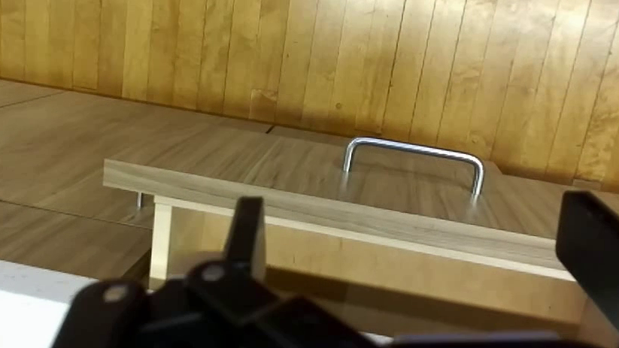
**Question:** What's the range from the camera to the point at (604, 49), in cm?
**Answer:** 108.4 centimeters

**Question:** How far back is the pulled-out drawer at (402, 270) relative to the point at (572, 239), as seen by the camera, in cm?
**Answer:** 31.0 centimeters

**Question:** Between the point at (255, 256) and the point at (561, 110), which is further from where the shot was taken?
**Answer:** The point at (561, 110)

